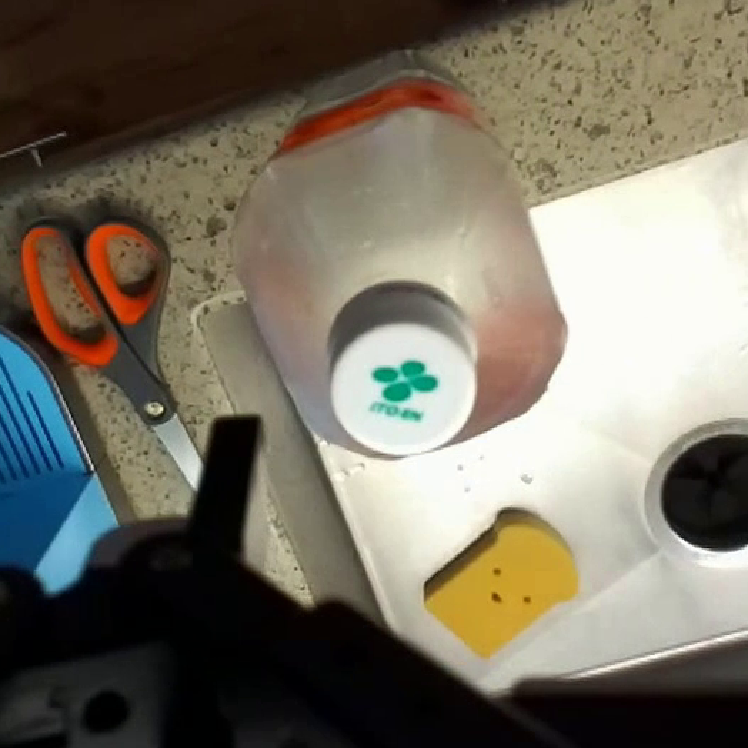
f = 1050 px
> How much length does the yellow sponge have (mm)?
103 mm
